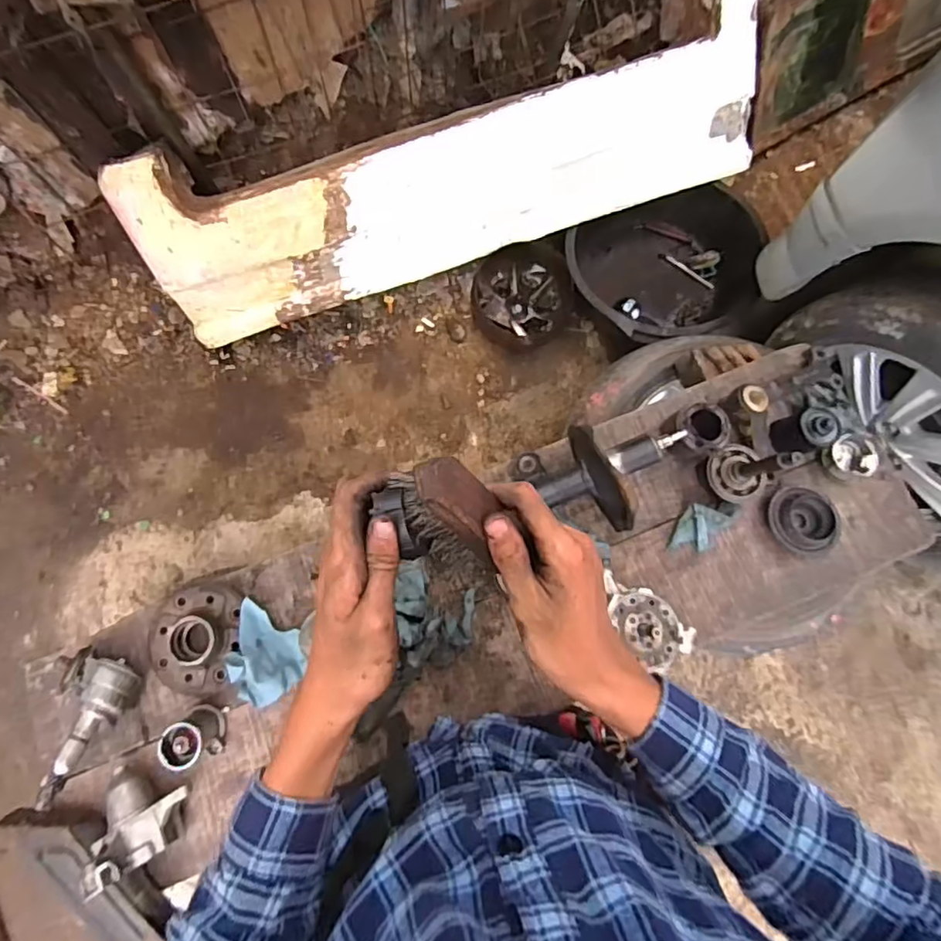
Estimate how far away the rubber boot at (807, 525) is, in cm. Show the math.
Edge pixels: (765, 521), (840, 521)
True size ≈ 11.0 cm
Size in pixels = 840 − 765 = 75 px
Focal length ≈ 600 px
Distance = focal length × true size ÷ size in pixels = 600 × 11.0 ÷ 75 = 88.0 cm
